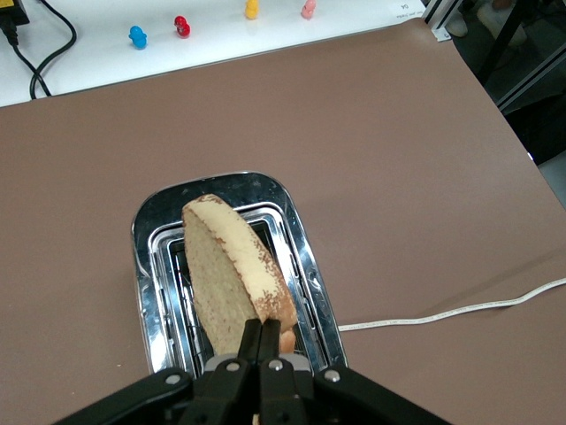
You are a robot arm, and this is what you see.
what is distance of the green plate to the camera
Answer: no green plate in this image
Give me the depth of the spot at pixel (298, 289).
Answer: approximately 296 millimetres
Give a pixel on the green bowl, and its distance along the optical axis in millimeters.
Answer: not in view
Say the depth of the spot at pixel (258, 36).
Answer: approximately 626 millimetres
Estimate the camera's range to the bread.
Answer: approximately 160 millimetres
